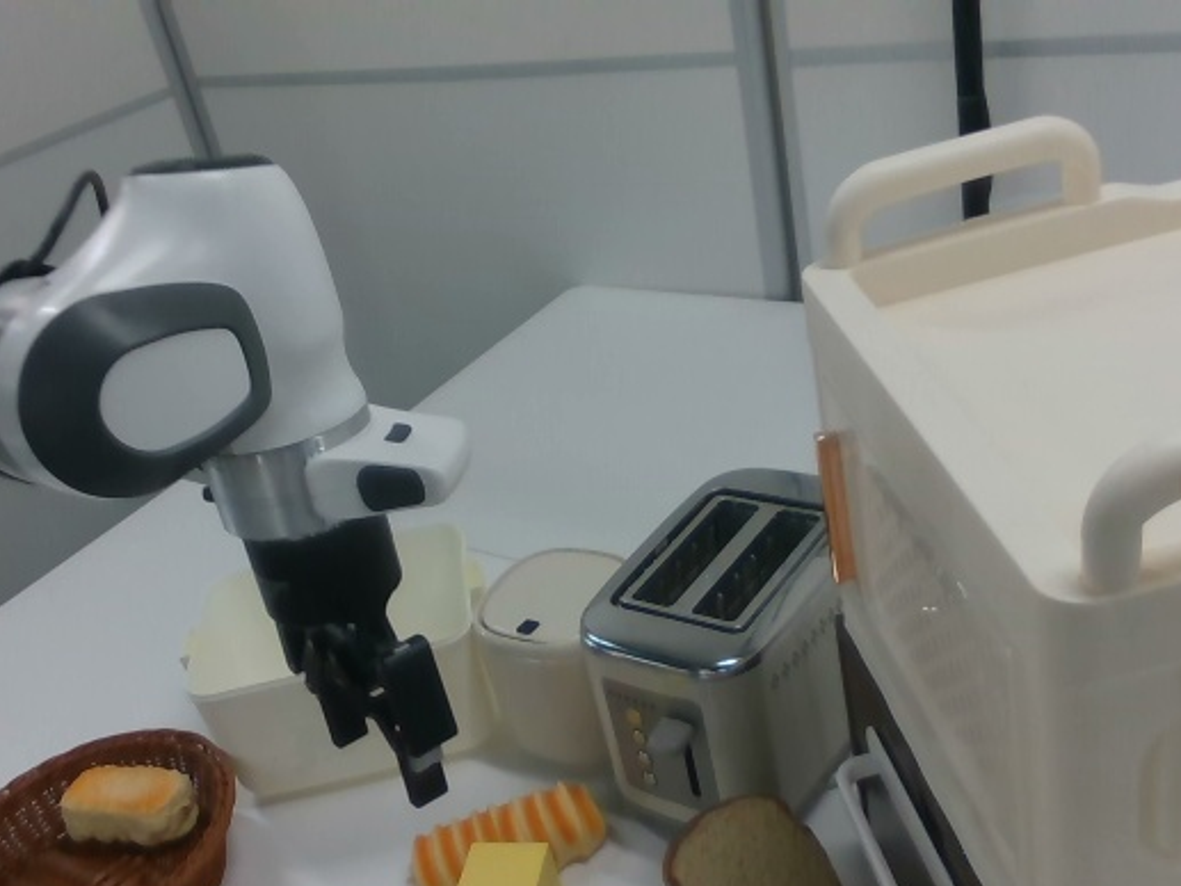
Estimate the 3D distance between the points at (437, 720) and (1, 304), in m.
0.29
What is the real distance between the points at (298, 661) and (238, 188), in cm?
29.7
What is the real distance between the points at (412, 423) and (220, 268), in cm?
12.9
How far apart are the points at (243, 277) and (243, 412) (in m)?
0.06
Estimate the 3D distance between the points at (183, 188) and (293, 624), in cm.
22.4
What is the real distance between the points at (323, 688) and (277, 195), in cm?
29.6
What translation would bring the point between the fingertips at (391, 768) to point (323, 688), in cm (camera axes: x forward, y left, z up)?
1.3, 4.1, 4.4
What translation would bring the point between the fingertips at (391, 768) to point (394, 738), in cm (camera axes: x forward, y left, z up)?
-6.5, -0.8, 2.6
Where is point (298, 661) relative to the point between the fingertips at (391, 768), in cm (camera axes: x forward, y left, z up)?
1.9, 5.6, 5.9
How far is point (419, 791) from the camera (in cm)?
74.0
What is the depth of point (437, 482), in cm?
66.2
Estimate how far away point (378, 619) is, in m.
0.71
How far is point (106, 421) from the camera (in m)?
0.57
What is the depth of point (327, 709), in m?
0.81
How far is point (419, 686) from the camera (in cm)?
70.3
